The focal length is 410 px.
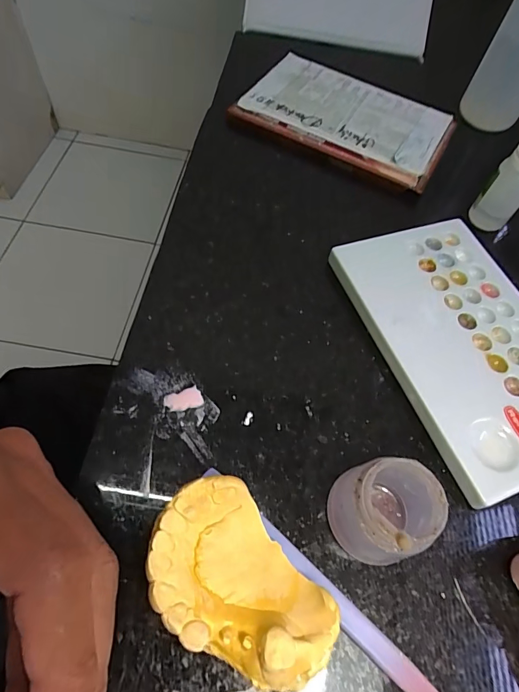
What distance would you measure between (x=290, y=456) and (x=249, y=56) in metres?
0.39

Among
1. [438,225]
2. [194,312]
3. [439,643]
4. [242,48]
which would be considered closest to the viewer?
[439,643]

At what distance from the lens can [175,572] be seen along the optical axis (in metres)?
0.14

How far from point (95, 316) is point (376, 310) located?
5.104 ft

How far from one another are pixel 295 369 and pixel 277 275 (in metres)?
0.06

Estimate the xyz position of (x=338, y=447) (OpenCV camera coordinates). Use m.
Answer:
(0.038, 0.048, 0.195)

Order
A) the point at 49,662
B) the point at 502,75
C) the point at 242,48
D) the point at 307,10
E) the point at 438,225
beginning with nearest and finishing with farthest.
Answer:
the point at 49,662, the point at 438,225, the point at 502,75, the point at 242,48, the point at 307,10

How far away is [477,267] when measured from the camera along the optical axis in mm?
245

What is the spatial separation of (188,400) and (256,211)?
133 millimetres

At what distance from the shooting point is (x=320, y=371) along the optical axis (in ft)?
0.70

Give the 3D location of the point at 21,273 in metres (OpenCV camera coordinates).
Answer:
(-0.833, -0.255, 1.425)

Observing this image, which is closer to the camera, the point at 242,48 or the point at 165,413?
the point at 165,413

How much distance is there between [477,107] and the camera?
0.33 m

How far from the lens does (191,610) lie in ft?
0.44

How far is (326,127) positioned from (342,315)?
0.507 ft

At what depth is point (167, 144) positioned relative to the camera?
4.870ft

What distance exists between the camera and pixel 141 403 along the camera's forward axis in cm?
19.7

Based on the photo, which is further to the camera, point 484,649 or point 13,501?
point 484,649

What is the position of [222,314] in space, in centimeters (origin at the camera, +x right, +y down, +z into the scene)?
(-2.1, -1.7, 22.6)

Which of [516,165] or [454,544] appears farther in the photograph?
[516,165]

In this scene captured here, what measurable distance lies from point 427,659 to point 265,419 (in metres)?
0.11

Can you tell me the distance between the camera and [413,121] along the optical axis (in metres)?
0.30

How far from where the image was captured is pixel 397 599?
166 mm
